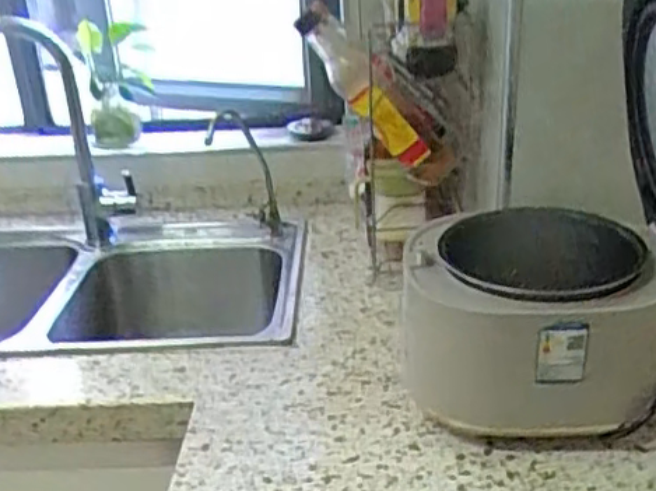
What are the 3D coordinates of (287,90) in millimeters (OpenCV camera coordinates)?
(-72, -276, 1446)

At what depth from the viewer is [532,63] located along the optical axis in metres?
0.965

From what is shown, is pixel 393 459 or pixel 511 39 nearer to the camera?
pixel 393 459

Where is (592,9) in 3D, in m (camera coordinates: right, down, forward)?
(0.305, -0.272, 0.924)

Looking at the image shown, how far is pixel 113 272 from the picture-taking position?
124.0 cm

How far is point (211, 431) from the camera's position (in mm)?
826

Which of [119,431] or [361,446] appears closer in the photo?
[361,446]

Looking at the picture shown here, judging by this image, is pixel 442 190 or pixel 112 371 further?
pixel 442 190

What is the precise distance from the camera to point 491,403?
77.8 centimetres

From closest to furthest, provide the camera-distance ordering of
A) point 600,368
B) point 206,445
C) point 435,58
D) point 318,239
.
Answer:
1. point 600,368
2. point 206,445
3. point 435,58
4. point 318,239

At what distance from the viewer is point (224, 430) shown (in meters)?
0.826

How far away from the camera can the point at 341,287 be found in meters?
1.122

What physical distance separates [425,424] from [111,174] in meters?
0.730

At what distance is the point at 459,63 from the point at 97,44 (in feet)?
2.361

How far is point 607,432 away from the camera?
0.746m

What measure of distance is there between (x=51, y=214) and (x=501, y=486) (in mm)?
900

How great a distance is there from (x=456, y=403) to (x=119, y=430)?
37.5 cm

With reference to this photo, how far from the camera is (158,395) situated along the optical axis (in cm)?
88.9

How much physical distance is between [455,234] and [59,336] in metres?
0.528

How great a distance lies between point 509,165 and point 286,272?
0.362 meters

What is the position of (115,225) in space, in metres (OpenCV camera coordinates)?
(-0.353, -0.032, 1.349)

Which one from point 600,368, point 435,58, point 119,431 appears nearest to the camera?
point 600,368

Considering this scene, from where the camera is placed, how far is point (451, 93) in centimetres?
108.2
